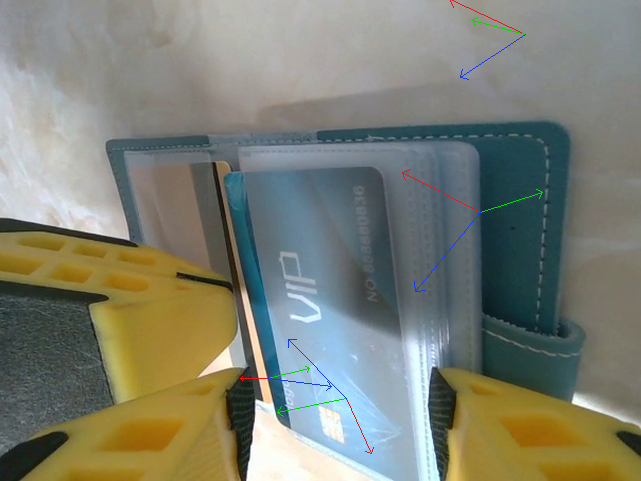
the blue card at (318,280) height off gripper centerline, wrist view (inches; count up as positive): +0.5
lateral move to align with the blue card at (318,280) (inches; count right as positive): -0.2
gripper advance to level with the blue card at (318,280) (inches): 1.0
